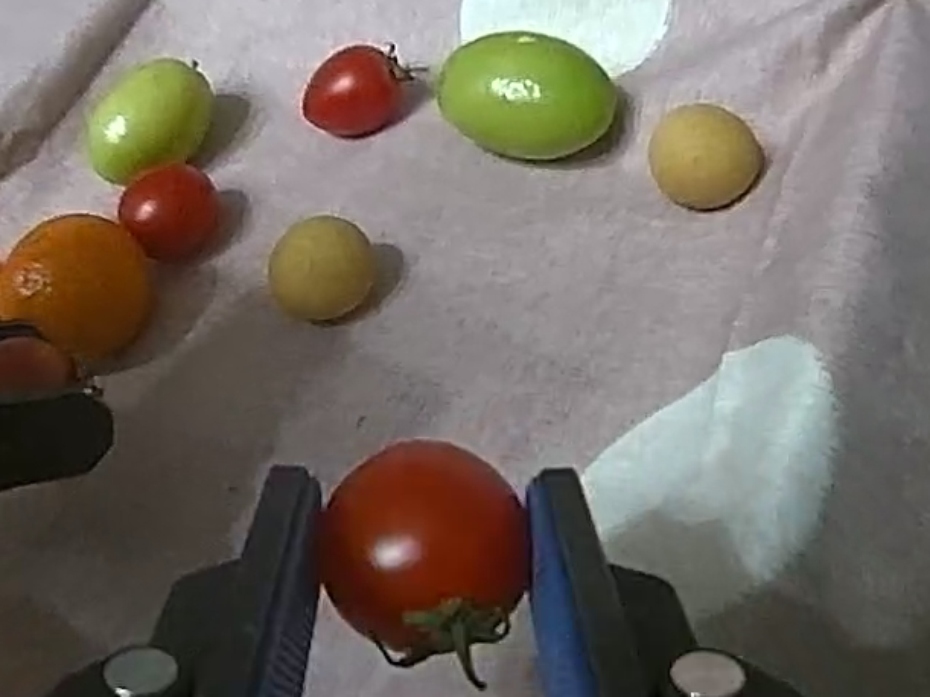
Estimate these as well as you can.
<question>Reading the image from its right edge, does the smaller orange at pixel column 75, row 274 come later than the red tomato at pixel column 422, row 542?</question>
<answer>Yes</answer>
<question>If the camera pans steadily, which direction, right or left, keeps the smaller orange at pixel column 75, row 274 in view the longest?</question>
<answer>Left</answer>
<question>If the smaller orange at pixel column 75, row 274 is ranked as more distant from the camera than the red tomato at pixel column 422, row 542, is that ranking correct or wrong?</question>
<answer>Correct</answer>
